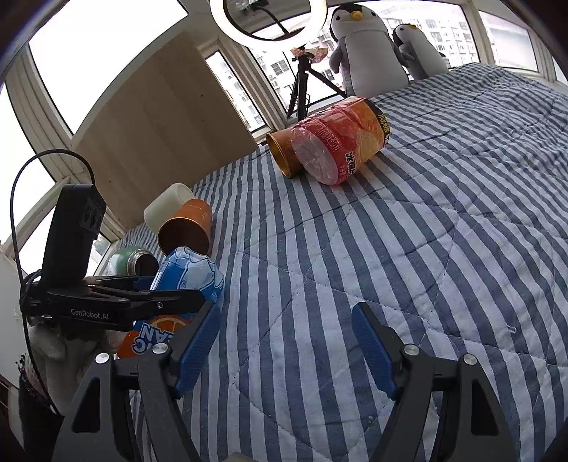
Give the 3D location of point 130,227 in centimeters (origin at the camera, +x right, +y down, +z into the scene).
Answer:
(-53.9, -6.5, 62.8)

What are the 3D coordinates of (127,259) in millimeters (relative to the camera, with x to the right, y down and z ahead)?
(-240, 20, 273)

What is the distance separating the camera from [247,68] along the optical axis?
0.414m

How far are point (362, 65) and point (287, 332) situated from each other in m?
0.565

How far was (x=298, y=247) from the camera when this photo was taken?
206mm

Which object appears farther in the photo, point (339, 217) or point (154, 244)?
point (154, 244)

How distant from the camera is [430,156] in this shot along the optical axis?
19.7 cm

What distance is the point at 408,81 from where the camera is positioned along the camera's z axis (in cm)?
36.6

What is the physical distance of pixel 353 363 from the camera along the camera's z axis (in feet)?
0.378

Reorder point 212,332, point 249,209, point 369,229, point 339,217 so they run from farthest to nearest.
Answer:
point 249,209
point 339,217
point 369,229
point 212,332

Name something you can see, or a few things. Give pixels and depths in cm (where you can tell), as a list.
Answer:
- wooden board (160, 117): 42.5 cm
- ring-light tripod (302, 82)

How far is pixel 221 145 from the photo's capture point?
0.489 m

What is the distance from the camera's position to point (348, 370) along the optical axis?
0.373ft

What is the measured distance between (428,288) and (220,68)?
2.189ft

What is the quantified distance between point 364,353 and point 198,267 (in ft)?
0.496

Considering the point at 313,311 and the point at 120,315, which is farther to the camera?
the point at 313,311

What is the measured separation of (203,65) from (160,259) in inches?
17.69

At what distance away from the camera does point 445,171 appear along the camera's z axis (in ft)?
0.565
